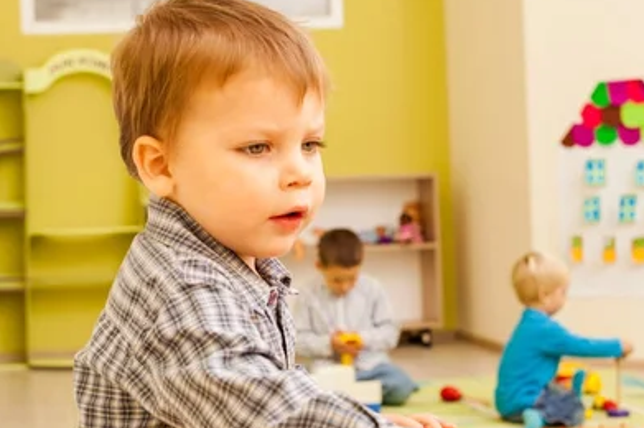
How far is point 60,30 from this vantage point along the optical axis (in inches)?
230

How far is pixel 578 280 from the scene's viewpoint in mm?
5015

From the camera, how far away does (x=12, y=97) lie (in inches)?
225

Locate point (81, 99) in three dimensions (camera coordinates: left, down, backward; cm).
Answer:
(111, -53, -564)

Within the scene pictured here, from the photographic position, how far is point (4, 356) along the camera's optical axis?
565 cm

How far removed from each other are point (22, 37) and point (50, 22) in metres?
0.15

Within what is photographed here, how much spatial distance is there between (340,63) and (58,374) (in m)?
2.03

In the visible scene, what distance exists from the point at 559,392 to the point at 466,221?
2.30 m

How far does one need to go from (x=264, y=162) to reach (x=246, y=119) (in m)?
0.04

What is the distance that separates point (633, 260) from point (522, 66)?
3.00 feet

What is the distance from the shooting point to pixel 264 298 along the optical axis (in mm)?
1018

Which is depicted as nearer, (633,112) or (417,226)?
(633,112)

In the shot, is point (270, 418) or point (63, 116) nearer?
point (270, 418)

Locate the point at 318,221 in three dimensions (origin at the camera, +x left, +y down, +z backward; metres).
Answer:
(0.02, 0.04, -6.04)

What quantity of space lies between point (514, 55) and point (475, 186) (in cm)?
84

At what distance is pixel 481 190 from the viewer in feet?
18.9

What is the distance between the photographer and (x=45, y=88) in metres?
5.58

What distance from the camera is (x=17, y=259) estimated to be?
18.7ft

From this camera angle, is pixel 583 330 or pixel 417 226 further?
pixel 417 226

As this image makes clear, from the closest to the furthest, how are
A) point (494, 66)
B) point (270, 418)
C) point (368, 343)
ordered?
1. point (270, 418)
2. point (368, 343)
3. point (494, 66)

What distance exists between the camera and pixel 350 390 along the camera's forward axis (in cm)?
392

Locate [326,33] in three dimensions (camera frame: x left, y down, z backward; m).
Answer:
(-0.02, -0.88, -6.06)

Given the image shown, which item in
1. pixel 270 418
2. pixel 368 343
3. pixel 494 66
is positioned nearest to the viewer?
pixel 270 418
